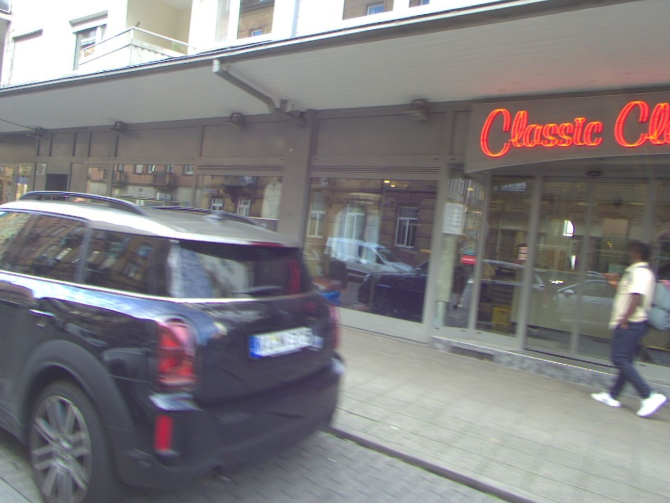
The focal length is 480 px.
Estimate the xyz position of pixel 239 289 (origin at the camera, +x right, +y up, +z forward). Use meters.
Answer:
(-0.52, -0.20, 2.61)

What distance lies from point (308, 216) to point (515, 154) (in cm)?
340

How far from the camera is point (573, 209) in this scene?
10469 millimetres

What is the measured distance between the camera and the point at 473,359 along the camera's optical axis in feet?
21.4

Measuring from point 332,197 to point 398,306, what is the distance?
8.22 feet

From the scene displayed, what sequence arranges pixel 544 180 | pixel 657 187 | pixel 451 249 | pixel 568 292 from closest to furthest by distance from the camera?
pixel 657 187, pixel 544 180, pixel 451 249, pixel 568 292

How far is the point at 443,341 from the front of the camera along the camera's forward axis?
22.2 ft

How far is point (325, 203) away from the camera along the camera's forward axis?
8609 millimetres

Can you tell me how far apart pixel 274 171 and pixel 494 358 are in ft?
15.2

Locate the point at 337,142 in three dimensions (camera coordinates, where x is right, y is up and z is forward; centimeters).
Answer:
(4, 171, 789)

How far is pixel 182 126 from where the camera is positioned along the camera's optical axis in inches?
394

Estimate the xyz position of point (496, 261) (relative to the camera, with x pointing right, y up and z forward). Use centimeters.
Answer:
(550, -35, 1664)

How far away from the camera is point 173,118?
391 inches

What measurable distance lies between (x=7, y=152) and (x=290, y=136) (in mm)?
10638

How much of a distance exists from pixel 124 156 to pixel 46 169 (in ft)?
11.2

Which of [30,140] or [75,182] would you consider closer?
[75,182]

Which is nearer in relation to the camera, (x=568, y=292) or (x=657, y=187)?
(x=657, y=187)

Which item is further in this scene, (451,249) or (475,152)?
(451,249)

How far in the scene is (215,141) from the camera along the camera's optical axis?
9.43 metres

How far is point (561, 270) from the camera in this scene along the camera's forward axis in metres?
10.1

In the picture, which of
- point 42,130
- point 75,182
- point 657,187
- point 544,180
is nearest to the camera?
point 657,187

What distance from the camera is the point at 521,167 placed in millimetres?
6619

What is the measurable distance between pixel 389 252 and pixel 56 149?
1001 centimetres
